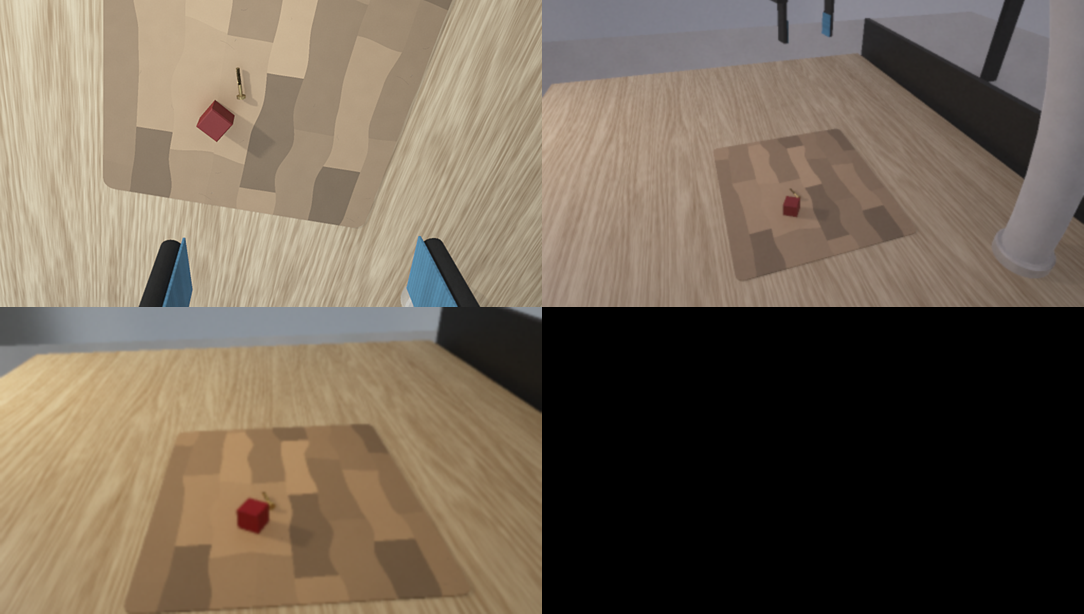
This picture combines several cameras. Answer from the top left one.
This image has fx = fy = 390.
Input: If I'm looking through this camera, how far away is the spot at 51,28? [cm]
Output: 38.0 cm, roughly.
Input: Who's farther from the camera here, the spot at 189,104 or the spot at 94,250?
Output: The spot at 94,250.
Input: What is the distance between the block seen at 215,121 and the bolt seen at 241,94, measured point to point? [cm]
Output: Somewhere around 3.9 cm.
